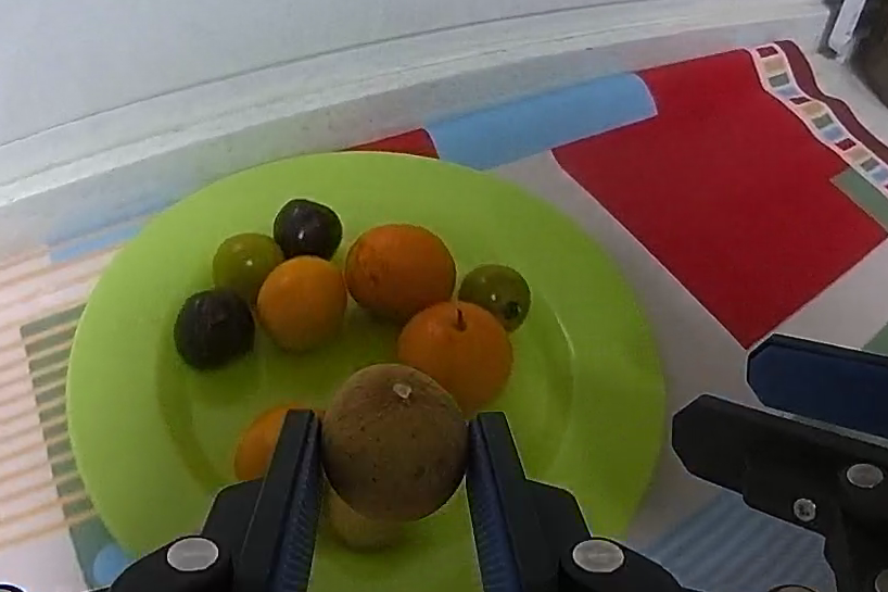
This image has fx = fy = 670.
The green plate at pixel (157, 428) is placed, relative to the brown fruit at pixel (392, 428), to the left in this shot.
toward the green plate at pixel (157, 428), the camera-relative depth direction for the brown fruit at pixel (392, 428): farther
